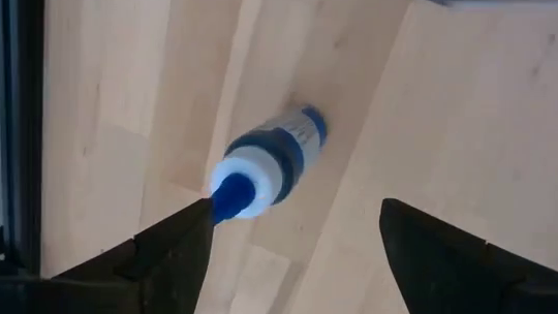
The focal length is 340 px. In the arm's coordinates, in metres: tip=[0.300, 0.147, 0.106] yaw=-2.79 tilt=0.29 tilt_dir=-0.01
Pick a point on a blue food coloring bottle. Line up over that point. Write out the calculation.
Blue food coloring bottle: at (271, 161)
Where the gripper would land: (332, 145)
Gap right in the picture: about -0.017 m
Gap up in the picture: about 0.011 m, ignoring height (the point only appears below the landing spot because of the viewpoint)
Picture right, in the arm's axes = (cos(yaw), sin(yaw)) = (cos(-2.79), sin(-2.79)) = (-0.939, -0.344)
Picture up, in the arm's axes = (-sin(yaw), cos(yaw)) = (0.344, -0.939)
Move = gap right * picture right + gap up * picture up = -0.017 * (-0.939, -0.344) + 0.011 * (0.344, -0.939) = (0.020, -0.004) m
Goal = tip + move = (0.300, 0.147) + (0.020, -0.004) = (0.320, 0.143) m
Distance to move = sqrt(0.020^2 + (-0.004)^2) = 0.02040 m
Already lined up (within 0.02 m)? 0.02040 >= 0.02, so no
